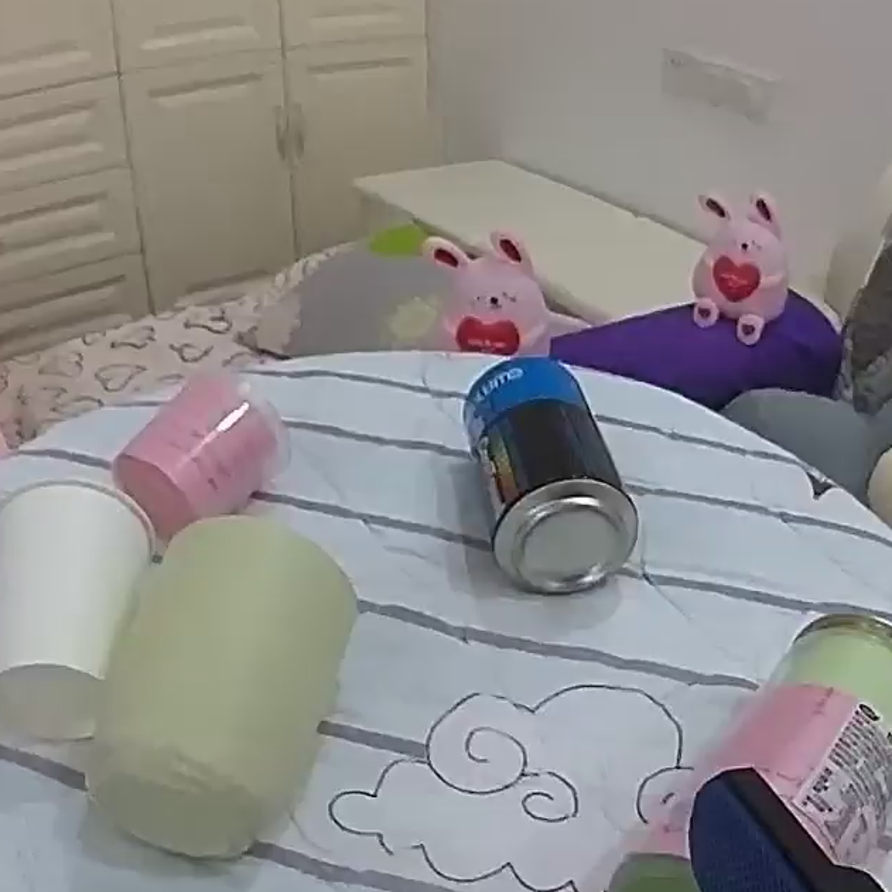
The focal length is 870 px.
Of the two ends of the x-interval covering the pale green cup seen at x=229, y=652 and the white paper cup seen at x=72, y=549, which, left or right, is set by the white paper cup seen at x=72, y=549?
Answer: left
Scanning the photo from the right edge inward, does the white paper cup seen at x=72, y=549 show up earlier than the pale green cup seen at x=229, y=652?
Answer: no
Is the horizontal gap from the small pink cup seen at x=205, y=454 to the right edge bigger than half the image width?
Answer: yes
